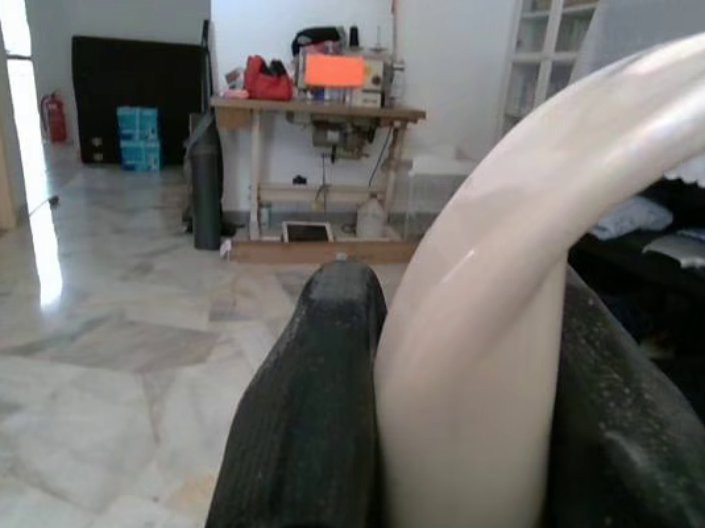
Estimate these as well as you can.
point (7, 487) z-depth: 104.7 cm.
point (548, 299) z-depth: 6.2 cm.
point (83, 475) z-depth: 108.8 cm.
point (598, 207) z-depth: 7.3 cm.
point (410, 386) z-depth: 6.0 cm.
point (62, 458) z-depth: 112.9 cm.
point (393, 448) distance from lens: 6.2 cm.
